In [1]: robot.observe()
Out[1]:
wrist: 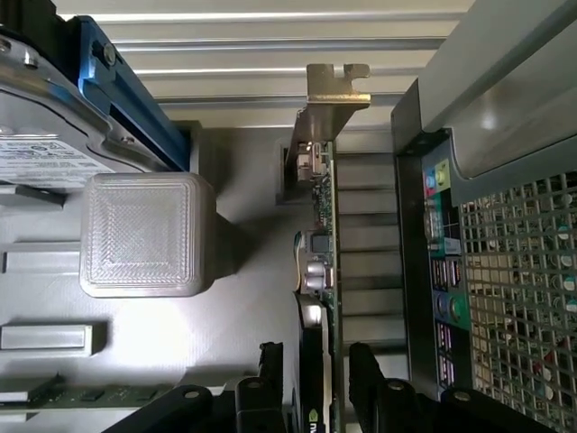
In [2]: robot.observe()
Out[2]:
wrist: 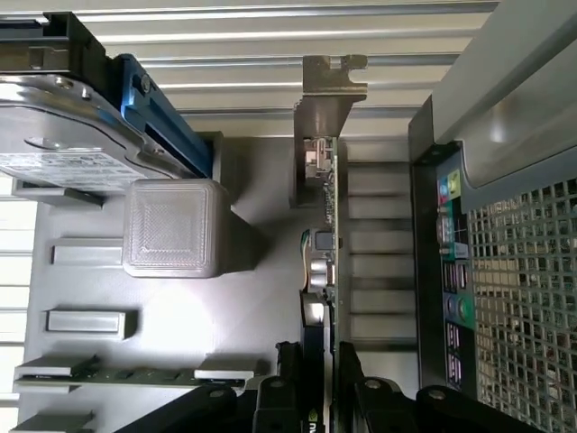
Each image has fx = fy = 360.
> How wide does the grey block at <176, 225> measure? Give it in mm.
30 mm
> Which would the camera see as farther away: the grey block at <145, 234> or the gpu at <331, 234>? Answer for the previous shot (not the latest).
the gpu
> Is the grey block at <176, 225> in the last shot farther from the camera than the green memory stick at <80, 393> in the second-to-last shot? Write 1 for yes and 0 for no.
0
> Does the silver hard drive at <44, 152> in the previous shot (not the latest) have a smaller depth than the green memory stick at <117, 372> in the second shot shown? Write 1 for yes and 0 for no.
1
